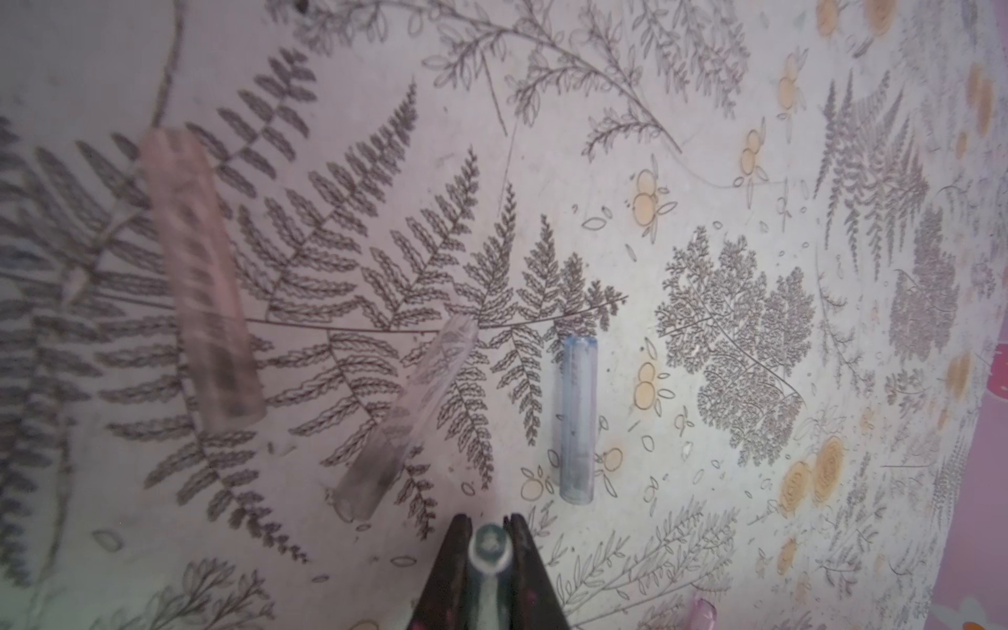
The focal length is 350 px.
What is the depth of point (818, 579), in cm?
21.8
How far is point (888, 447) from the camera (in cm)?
24.8
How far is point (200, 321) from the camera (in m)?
0.063
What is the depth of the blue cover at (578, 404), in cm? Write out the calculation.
Real size ≈ 4.5 cm
Edge pixels: (577, 504), (580, 336)
Size in pixels = √((580 - 577)² + (504 - 336)²) = 168 px
Depth = focal length × real size / size in pixels = 350 × 4.5 / 168 = 9.4 cm
